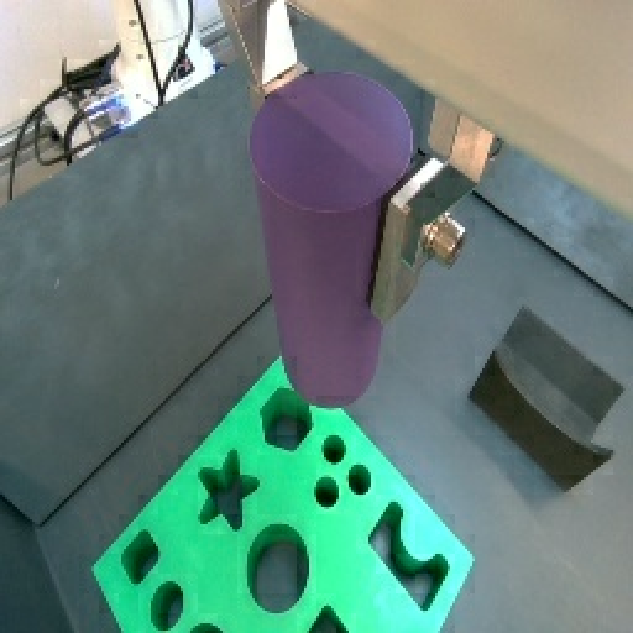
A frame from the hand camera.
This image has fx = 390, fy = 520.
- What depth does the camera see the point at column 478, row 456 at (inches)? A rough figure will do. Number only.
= 17
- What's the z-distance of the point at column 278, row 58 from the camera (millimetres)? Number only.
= 131
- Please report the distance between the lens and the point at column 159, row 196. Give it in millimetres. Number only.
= 426
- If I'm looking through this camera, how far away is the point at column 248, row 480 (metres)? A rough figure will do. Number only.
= 0.37
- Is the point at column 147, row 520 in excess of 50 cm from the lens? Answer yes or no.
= No.
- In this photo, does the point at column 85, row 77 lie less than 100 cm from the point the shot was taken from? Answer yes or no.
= Yes.
